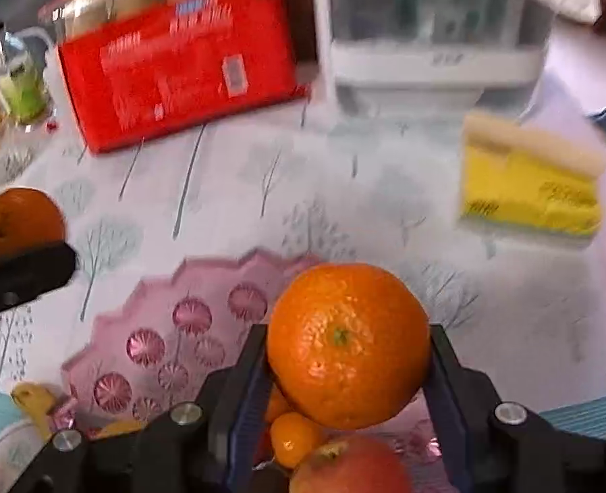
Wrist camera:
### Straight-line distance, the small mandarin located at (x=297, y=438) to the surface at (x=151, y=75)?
About 0.412 m

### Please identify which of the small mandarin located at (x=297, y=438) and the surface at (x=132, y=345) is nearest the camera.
The small mandarin located at (x=297, y=438)

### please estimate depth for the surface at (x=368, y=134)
About 0.455 m

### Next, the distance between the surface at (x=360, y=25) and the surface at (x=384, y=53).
About 0.037 m

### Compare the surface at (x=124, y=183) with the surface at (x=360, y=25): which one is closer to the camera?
The surface at (x=360, y=25)

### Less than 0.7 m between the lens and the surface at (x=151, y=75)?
Yes

